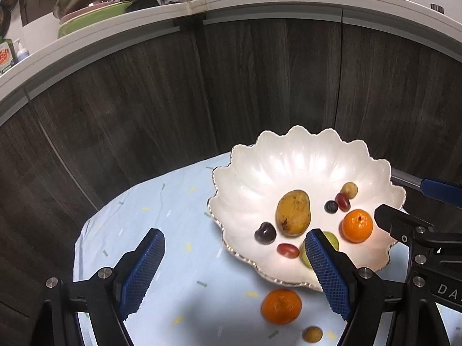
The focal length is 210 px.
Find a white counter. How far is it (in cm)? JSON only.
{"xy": [271, 3], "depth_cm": 31.6}
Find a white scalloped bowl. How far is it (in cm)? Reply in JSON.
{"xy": [271, 162], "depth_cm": 36.1}
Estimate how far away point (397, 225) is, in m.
0.103
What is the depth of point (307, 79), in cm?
40.5
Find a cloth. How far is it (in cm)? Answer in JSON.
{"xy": [156, 216], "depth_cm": 33.9}
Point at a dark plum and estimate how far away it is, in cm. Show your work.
Pixel: (265, 233)
Edge pixels: (259, 243), (273, 226)
Size in pixels = √((273 - 259)² + (243 - 226)²) = 22 px
Real size ≈ 3.0 cm
Depth = focal length · real size / size in pixels = 210 · 3.0 / 22 = 28.6 cm
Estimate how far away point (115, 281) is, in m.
0.065
